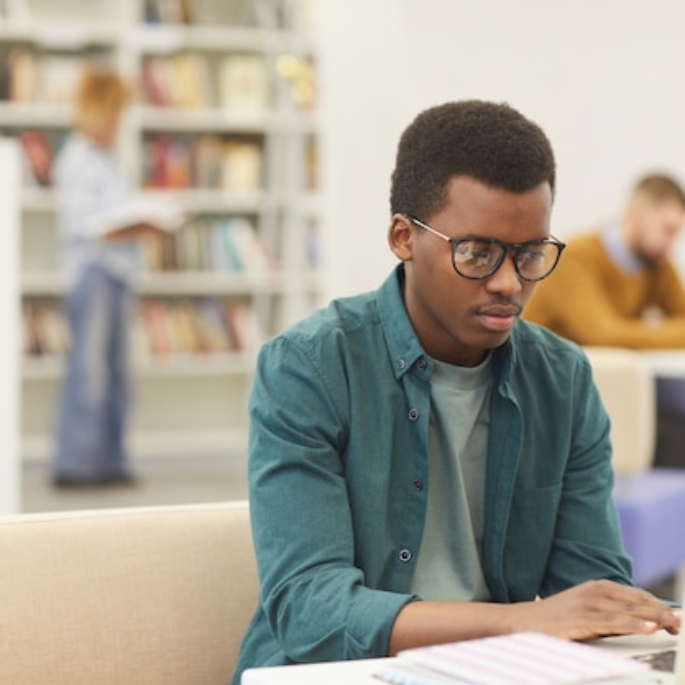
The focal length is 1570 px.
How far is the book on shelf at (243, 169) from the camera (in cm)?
737.9
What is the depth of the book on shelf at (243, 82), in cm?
736.7
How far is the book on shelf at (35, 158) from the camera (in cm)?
694.5
